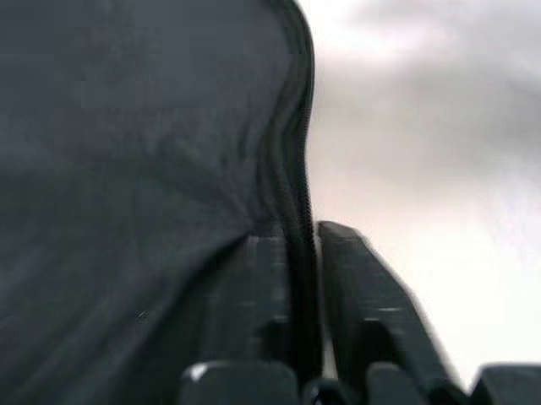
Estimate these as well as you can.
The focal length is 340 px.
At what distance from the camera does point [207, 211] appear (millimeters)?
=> approx. 105 millimeters
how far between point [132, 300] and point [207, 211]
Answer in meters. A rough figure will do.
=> approx. 0.03 meters
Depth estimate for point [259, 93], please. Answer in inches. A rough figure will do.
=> approx. 5 inches
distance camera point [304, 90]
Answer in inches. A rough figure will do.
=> approx. 5 inches
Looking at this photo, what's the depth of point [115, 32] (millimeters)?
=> approx. 149 millimeters
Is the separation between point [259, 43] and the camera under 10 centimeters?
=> no
